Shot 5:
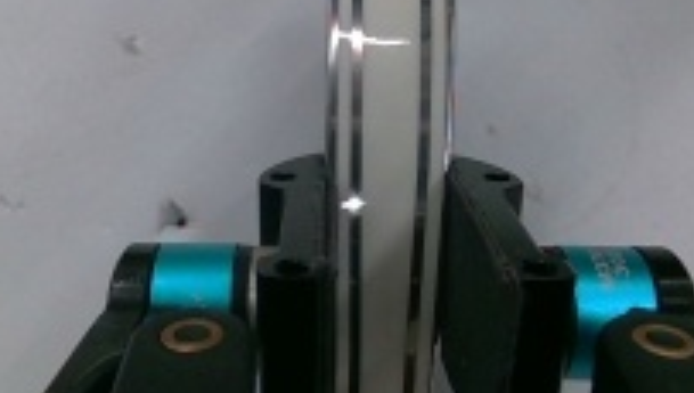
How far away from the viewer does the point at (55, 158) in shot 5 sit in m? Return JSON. {"answer_m": 0.125}
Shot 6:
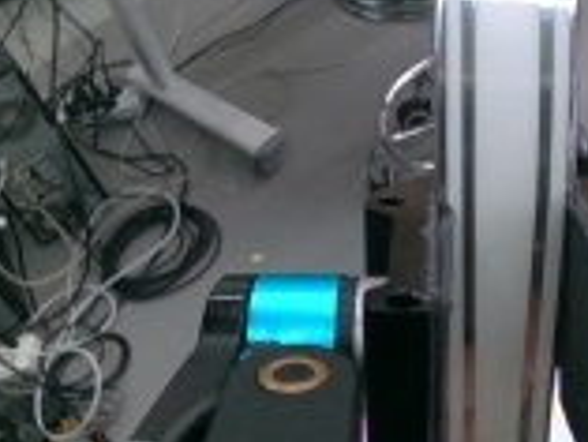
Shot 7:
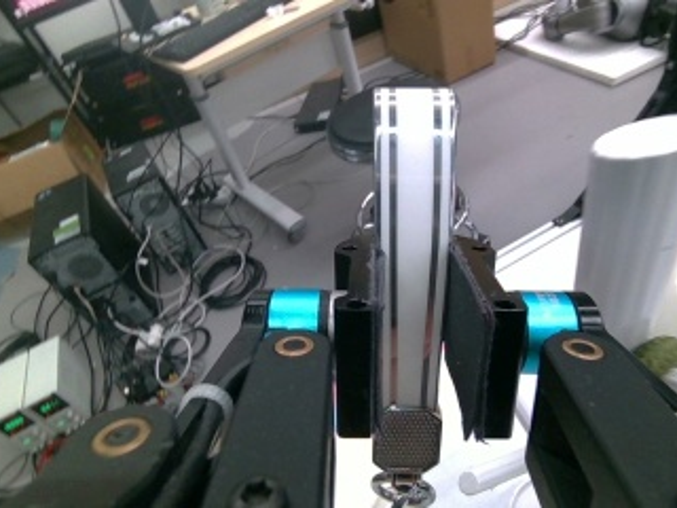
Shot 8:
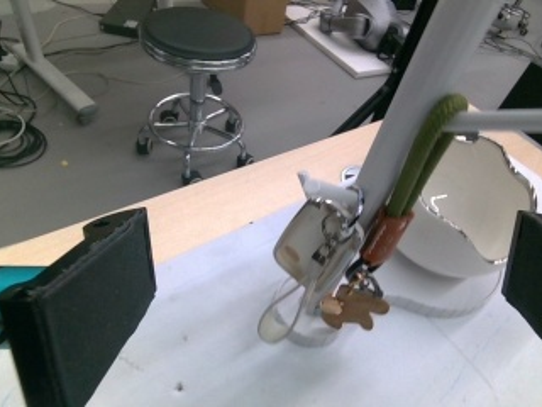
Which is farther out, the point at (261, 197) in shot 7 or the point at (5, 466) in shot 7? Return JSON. {"answer": "point at (261, 197) in shot 7"}
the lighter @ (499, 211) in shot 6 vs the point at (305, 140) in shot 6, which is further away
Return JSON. {"answer": "point at (305, 140) in shot 6"}
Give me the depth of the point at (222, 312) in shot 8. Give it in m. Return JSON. {"answer_m": 0.278}
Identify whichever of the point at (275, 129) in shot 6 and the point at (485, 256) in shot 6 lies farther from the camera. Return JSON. {"answer": "point at (275, 129) in shot 6"}
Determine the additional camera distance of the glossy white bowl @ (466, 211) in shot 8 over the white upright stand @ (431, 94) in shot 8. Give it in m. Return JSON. {"answer_m": 0.194}
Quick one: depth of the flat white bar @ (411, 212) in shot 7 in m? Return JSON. {"answer_m": 0.086}
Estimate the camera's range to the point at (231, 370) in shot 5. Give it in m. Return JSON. {"answer_m": 0.064}
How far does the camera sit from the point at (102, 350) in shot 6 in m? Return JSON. {"answer_m": 1.371}
